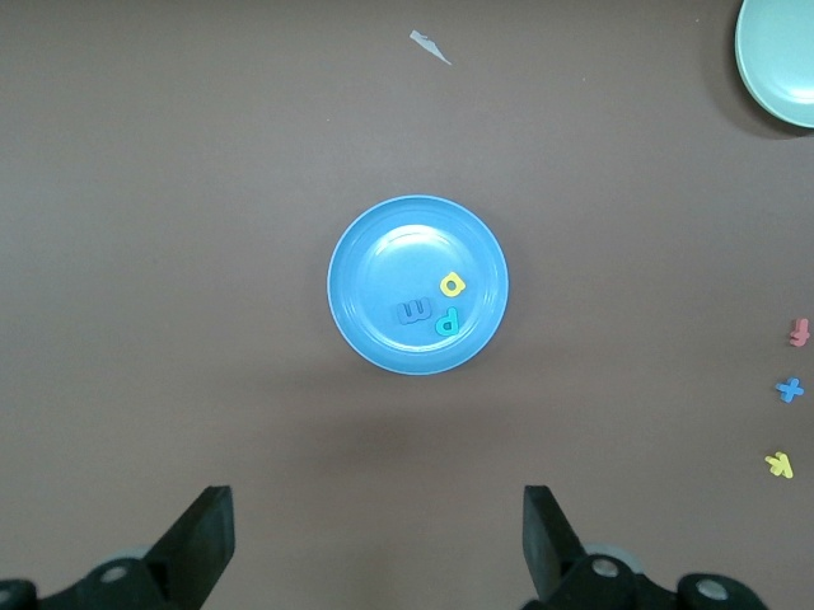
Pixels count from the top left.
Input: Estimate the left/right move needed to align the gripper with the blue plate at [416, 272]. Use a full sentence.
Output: The sideways correction needed to align the end effector with the blue plate at [416, 272] is 0.6 inches to the right.
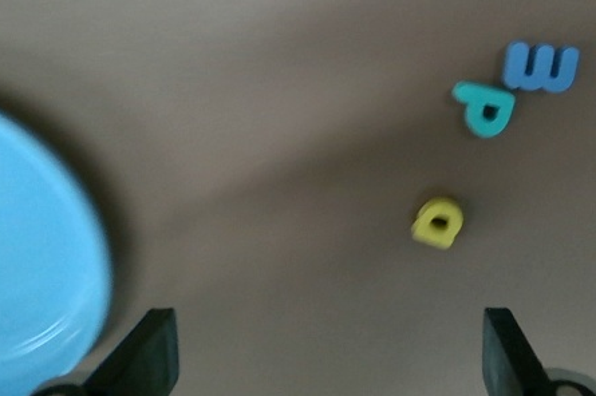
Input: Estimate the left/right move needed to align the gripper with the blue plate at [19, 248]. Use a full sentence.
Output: The sideways correction needed to align the end effector with the blue plate at [19, 248] is 6.9 inches to the left.
